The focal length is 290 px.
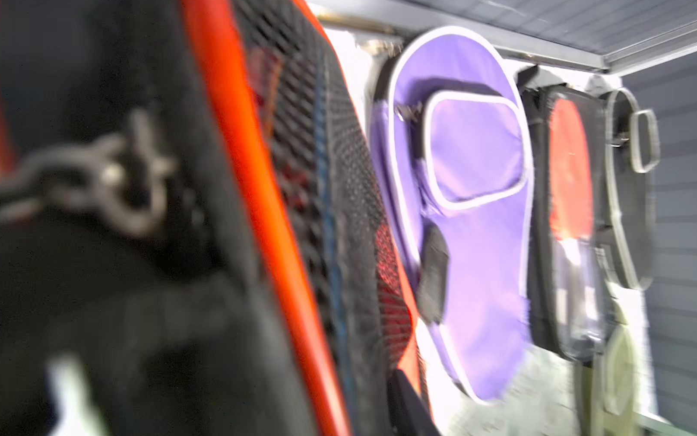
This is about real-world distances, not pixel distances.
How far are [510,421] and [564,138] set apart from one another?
0.28m

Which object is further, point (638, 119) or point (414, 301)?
point (638, 119)

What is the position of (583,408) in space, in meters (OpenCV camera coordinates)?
(0.304, 0.231, 0.391)

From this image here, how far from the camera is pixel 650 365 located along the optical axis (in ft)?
2.08

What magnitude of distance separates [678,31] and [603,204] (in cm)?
25.8

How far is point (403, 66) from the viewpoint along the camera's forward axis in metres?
0.20

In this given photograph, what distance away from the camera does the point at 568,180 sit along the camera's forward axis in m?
0.33

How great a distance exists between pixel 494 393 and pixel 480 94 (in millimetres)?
229

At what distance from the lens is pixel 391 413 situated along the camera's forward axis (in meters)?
0.08

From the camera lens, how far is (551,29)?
0.33 m

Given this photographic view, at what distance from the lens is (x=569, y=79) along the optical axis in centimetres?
39.7

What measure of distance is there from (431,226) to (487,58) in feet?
0.47

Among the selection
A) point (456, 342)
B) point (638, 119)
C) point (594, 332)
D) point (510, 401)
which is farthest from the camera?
point (638, 119)

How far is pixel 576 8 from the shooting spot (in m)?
0.30

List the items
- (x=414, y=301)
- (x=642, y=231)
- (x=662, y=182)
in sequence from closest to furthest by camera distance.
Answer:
(x=414, y=301), (x=642, y=231), (x=662, y=182)

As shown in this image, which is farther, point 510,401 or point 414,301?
point 510,401

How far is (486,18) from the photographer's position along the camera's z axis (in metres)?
0.28

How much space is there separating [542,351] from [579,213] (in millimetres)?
153

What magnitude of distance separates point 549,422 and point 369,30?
1.418 feet

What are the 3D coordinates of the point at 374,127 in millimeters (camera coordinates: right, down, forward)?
(17, -55, 193)

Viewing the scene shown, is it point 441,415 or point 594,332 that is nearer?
point 441,415

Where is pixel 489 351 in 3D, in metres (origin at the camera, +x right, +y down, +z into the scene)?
(0.117, 0.105, 0.249)

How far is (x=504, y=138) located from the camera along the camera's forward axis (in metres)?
0.25
